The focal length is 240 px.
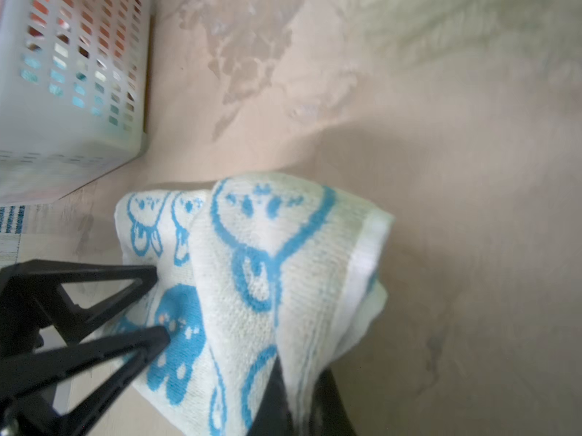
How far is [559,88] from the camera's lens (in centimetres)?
8.7

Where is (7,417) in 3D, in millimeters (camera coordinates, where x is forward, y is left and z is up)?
(115, 126, -83)

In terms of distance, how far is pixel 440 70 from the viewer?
0.363ft

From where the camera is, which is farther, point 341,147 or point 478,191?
point 341,147

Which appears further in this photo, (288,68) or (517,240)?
(288,68)

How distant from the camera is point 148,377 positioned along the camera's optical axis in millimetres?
179

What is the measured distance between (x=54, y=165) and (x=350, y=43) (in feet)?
0.862

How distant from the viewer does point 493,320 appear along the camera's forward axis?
0.091 meters

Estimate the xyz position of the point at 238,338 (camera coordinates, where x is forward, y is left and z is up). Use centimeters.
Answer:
(11.8, 2.5, -5.3)

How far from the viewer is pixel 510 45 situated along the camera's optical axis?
3.82 inches

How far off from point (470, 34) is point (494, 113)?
3.7 centimetres

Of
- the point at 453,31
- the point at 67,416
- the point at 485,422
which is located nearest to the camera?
the point at 485,422

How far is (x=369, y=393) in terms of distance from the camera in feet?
0.366

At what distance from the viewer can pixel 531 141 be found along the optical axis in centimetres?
9.0

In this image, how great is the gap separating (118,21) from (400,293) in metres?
0.320

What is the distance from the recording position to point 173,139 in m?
0.229

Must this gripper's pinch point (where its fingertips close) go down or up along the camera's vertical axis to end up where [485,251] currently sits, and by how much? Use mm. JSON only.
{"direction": "up", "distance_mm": 37}

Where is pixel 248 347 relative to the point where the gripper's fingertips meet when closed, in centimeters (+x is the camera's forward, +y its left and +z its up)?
(2.0, 2.2, -0.6)

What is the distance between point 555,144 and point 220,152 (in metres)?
0.185

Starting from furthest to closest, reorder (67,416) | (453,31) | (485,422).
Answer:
(67,416), (453,31), (485,422)

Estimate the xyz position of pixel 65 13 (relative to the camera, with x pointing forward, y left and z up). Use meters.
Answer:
(0.190, 0.171, 0.146)

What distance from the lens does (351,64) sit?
13.7 cm

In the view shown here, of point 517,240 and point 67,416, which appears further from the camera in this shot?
point 67,416

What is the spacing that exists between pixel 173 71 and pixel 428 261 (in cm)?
27.1

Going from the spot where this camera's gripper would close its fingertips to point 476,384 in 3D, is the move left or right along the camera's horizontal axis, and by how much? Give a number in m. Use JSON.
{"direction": "right", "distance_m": 0.068}

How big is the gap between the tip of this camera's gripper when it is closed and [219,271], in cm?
5.4

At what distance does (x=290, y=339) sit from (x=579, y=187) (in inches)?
4.36
